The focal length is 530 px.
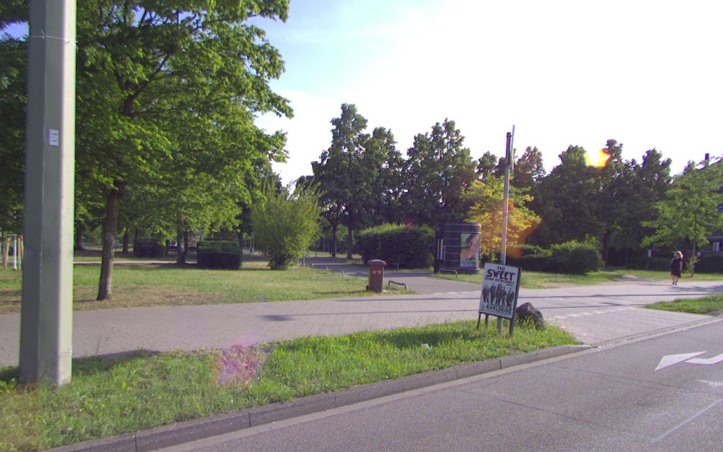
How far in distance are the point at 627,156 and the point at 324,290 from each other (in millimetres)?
52143

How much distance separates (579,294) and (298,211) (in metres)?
16.3

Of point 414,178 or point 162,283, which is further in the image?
point 414,178

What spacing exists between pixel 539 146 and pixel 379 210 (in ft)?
61.5

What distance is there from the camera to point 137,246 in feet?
128

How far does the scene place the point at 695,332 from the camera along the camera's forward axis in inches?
438

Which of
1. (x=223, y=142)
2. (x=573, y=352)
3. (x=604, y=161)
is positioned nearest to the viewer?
(x=573, y=352)

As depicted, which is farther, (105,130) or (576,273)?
(576,273)

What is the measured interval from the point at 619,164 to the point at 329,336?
196 ft

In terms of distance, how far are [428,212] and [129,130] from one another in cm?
4100

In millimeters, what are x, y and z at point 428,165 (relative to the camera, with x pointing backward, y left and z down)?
(-52352, -6522, -5595)

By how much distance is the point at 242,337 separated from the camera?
741 centimetres

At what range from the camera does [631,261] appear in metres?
57.9

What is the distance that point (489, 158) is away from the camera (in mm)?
52088

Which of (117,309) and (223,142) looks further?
(223,142)

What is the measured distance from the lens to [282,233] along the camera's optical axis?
27813mm

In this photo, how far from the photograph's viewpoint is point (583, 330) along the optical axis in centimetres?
1047

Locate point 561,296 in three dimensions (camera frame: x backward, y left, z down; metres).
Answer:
(-16.75, -6.25, 2.12)

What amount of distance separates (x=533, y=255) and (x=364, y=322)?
3375 cm

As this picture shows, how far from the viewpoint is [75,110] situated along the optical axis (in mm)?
5041

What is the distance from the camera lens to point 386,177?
4953 centimetres

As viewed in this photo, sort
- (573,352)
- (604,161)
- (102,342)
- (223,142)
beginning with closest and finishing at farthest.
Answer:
(102,342), (573,352), (223,142), (604,161)

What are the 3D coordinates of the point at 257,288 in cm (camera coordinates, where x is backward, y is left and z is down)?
(-1446, 290, 167)
